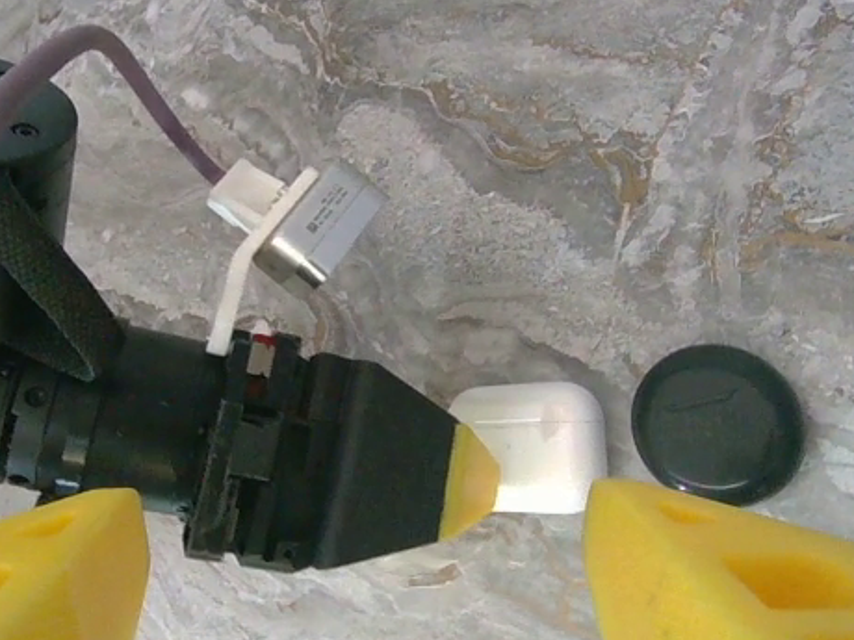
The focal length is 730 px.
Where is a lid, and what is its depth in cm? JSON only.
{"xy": [715, 412], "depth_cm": 22.0}
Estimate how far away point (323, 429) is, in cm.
21.2
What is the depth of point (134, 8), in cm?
55.2
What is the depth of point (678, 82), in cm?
26.9
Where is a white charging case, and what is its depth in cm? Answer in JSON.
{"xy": [543, 431], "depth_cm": 25.4}
